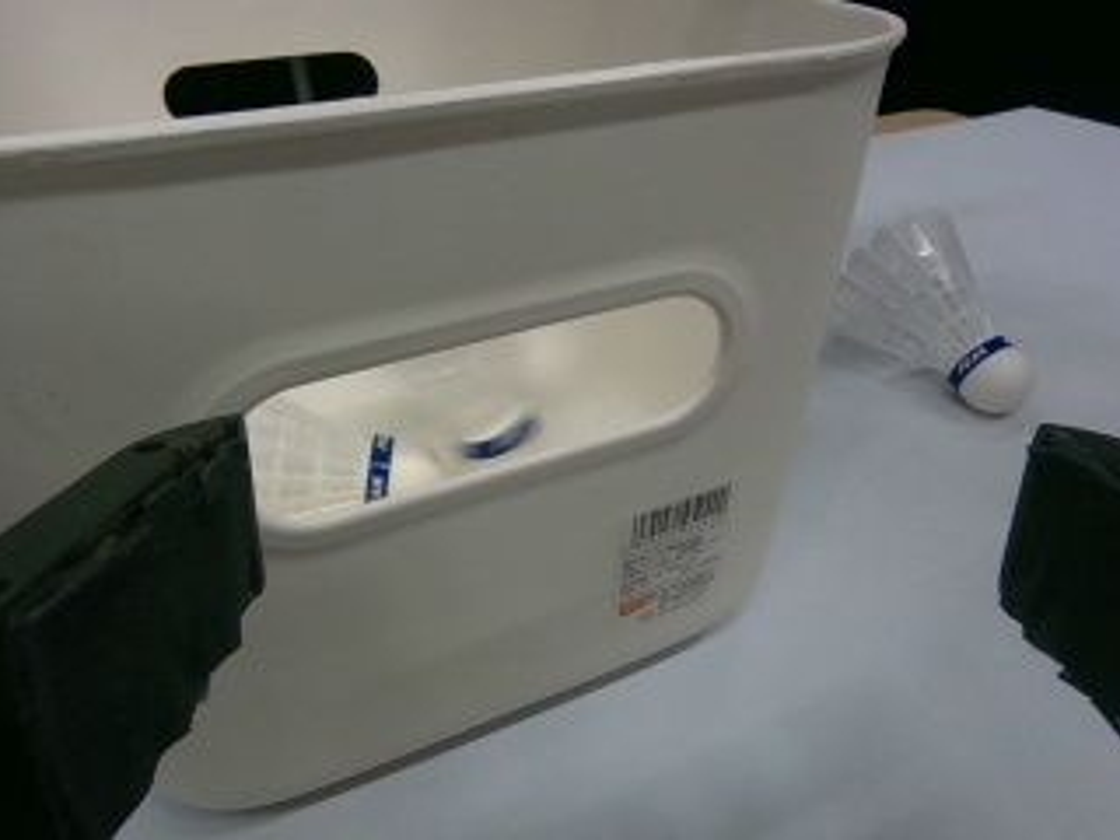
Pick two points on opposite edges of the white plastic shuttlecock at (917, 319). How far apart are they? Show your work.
Actual size ≈ 7.6 cm
Endpoints: (871, 238), (966, 405)
Apparent size = √((966 - 871)² + (405 - 238)²) = 192 px
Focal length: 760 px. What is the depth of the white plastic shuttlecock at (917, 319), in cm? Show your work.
Distance = focal length · actual size / apparent size = 760 · 7.6 / 192 = 30.1 cm
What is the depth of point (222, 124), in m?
0.087
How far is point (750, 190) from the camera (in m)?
0.128
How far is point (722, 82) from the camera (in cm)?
11.4
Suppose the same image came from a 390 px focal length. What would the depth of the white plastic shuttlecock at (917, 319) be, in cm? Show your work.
Distance = focal length · actual size / apparent size = 390 · 7.6 / 192 = 15.4 cm
